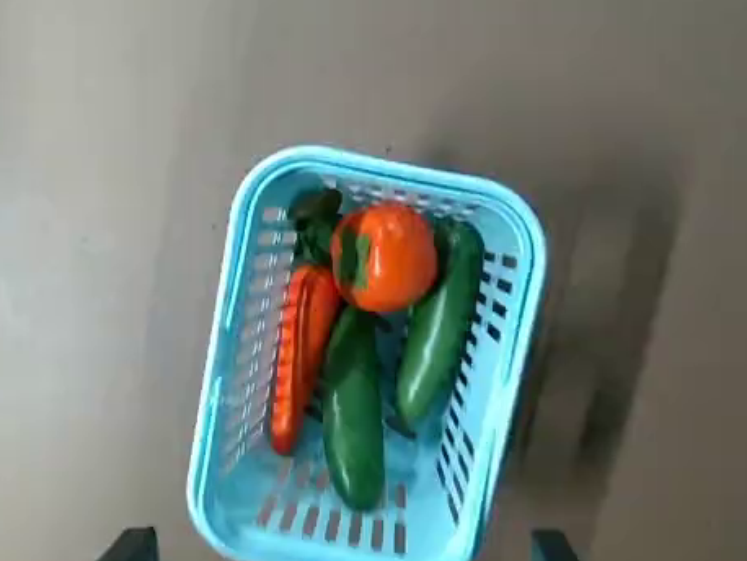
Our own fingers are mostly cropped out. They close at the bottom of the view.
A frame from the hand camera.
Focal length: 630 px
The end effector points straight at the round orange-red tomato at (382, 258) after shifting 1 centimetre to the right and 6 centimetres up.
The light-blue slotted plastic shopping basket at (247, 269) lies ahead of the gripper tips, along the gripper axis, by 26 centimetres.
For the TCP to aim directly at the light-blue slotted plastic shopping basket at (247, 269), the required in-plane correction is 8 centimetres to the left and 5 centimetres up.
